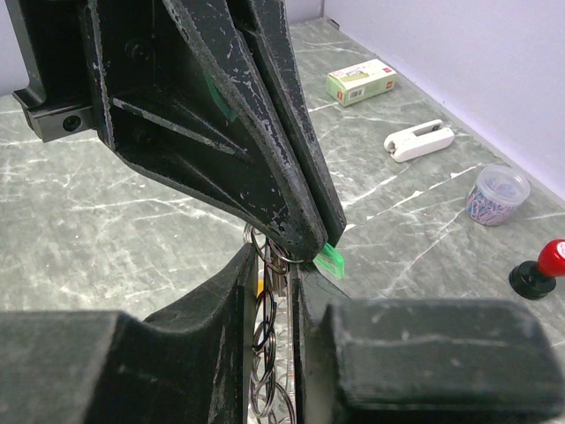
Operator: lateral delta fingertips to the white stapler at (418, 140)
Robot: 19.1 centimeters to the right
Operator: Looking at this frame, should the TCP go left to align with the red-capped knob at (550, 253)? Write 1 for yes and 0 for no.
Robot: 0
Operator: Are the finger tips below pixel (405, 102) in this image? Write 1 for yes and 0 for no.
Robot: 1
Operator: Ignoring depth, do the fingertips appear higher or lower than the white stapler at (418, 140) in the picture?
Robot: lower
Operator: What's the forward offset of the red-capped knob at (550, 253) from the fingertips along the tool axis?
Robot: around 10.6 centimeters
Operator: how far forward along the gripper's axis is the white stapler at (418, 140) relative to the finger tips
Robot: around 31.6 centimeters
